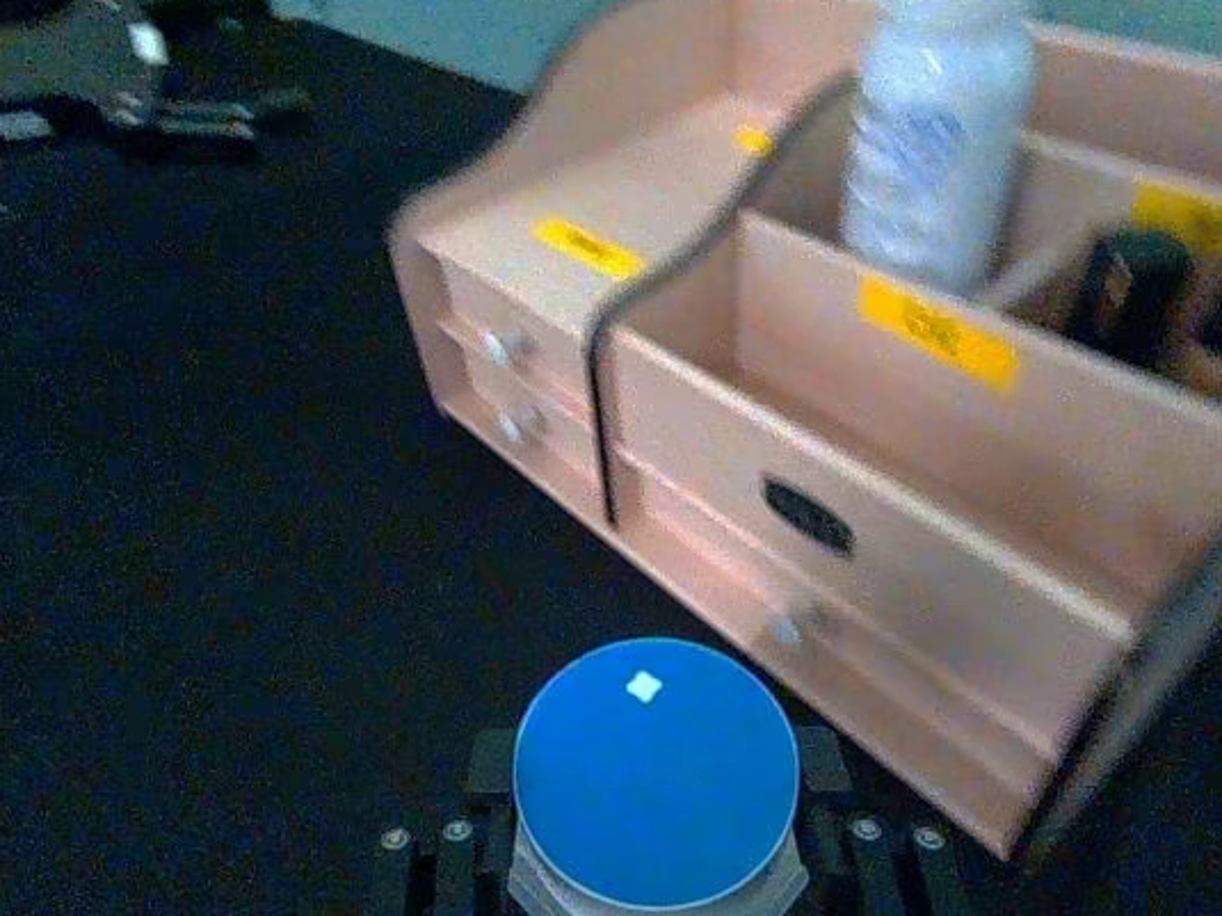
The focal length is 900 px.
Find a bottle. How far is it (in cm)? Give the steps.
Pixel: (946, 94)
Opposite edges: (862, 87), (1026, 116)
Span in the image = √((1026 - 862)² + (116 - 87)²) = 167 px
Real span ≈ 4.3 cm
Depth = focal length · real span / span in the image = 900 · 4.3 / 167 = 23.2 cm
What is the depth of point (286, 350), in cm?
43.4
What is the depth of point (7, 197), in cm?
59.0
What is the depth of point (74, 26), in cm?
36.2
